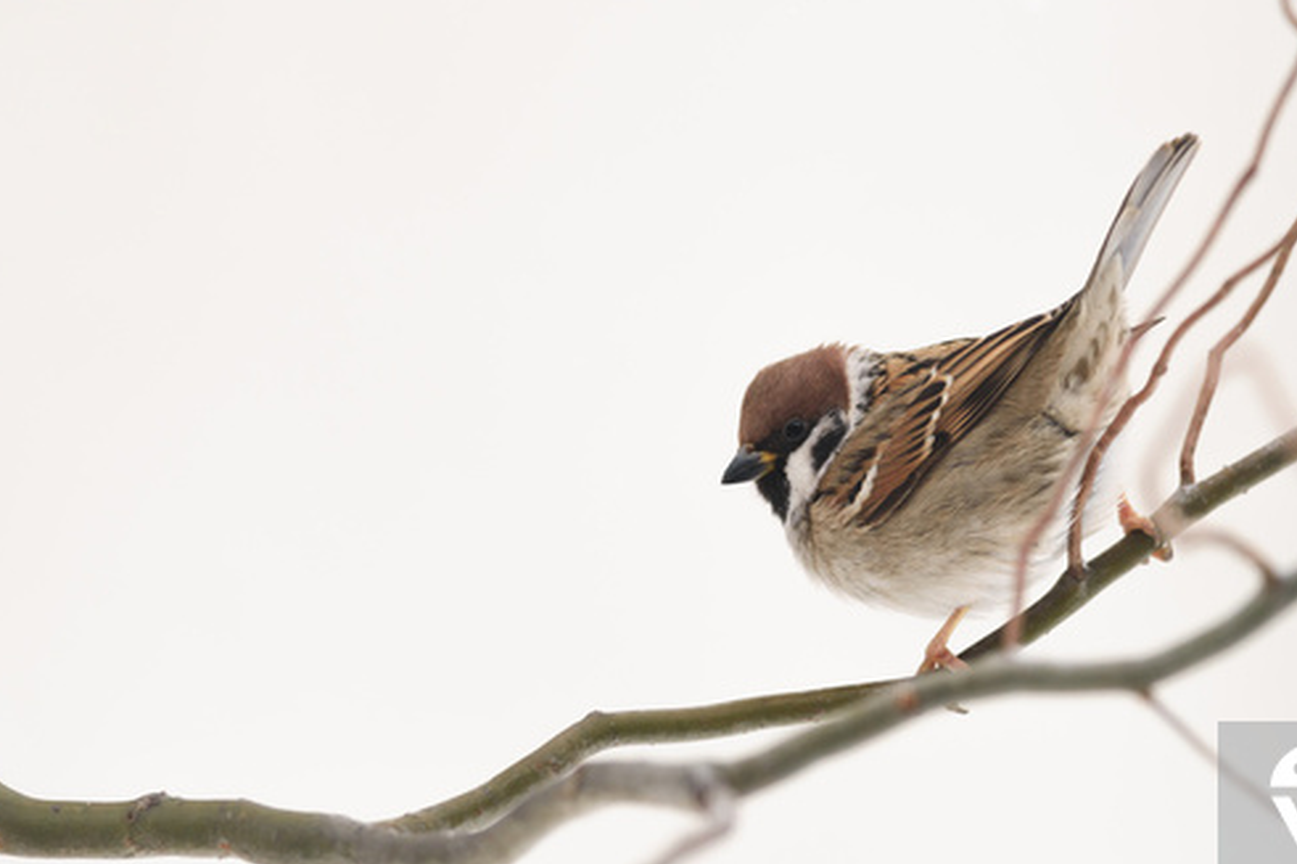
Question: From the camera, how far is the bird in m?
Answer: 0.457

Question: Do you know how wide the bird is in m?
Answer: 0.058

